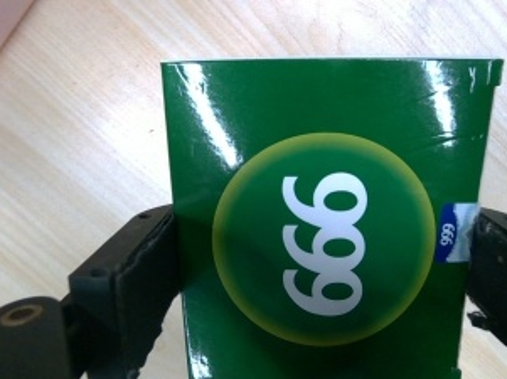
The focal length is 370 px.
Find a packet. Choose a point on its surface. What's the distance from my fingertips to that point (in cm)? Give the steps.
Where the fingertips would meet: pixel (316, 223), depth ≈ 11.2 cm
Packet: pixel (325, 147), depth ≈ 7.9 cm
Ahead = object depth − fingertip depth = 7.9 − 11.2 = -3.3 cm
Right of the fingertips ≈ -0.1 cm
Down from the fingertips ≈ -1.8 cm
Total distance = √(ahead² + right² + down²) = √((-3.3)² + (-0.1)² + (-1.8)²) = 3.8 cm
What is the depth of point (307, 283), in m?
0.087
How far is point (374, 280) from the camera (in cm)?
8.7
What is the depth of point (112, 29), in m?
0.169
